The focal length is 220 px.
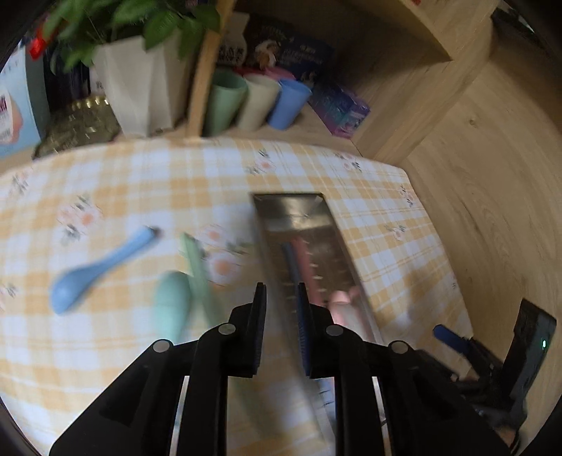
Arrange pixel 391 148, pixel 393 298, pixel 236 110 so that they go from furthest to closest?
pixel 391 148
pixel 236 110
pixel 393 298

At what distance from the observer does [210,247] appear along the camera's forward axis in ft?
0.72

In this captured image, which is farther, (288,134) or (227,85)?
(288,134)

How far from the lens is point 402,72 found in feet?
1.11

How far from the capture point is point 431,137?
423 mm

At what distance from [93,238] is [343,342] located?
0.809ft

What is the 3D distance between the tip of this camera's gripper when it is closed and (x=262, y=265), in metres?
0.10

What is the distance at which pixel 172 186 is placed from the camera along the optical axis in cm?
23.9

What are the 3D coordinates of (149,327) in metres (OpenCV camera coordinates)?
(-0.117, 0.085, 0.156)

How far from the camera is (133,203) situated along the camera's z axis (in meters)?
0.21

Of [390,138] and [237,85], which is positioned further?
[390,138]

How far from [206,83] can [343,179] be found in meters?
0.28

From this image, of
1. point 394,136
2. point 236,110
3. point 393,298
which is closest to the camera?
point 393,298

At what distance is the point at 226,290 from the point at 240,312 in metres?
0.12

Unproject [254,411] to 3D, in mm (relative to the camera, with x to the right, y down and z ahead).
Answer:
(-23, 165, 149)

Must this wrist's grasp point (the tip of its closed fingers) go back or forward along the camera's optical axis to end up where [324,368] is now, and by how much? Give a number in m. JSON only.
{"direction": "back", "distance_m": 0.067}

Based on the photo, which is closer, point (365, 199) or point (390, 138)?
point (365, 199)

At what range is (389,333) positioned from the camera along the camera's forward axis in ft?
0.81

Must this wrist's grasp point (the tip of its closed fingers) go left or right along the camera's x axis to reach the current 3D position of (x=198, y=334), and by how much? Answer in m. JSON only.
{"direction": "left", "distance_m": 0.074}

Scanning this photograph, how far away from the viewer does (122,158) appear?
228 millimetres

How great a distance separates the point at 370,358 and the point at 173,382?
2.70 inches

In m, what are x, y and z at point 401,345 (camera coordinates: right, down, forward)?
(0.046, 0.042, 0.064)

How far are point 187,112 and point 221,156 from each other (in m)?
0.16

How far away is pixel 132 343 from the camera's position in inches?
5.57

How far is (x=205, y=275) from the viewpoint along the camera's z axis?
202 mm

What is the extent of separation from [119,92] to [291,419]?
1.461ft

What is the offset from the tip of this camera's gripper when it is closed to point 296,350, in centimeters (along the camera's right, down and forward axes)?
(1.7, 8.4, 6.5)
